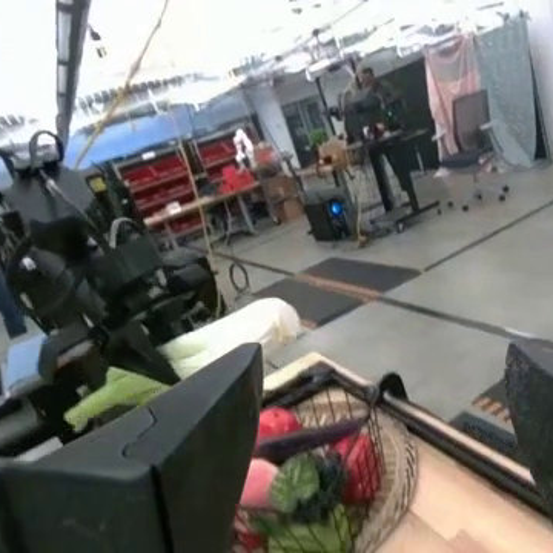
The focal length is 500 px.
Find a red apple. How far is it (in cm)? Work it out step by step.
Position in the image: (361, 470)
Endpoints: (353, 437), (366, 501)
Span in the image = √((366 - 353)² + (501 - 437)²) = 65 px
Physical span ≈ 8.0 cm
Depth = focal length · physical span / span in the image = 500 · 8.0 / 65 = 61.5 cm
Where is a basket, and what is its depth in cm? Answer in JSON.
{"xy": [327, 492], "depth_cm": 51.9}
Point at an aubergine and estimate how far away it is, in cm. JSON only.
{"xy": [277, 446], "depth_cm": 64.8}
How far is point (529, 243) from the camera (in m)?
4.111
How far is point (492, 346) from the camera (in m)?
2.785
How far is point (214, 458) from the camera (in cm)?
7.9
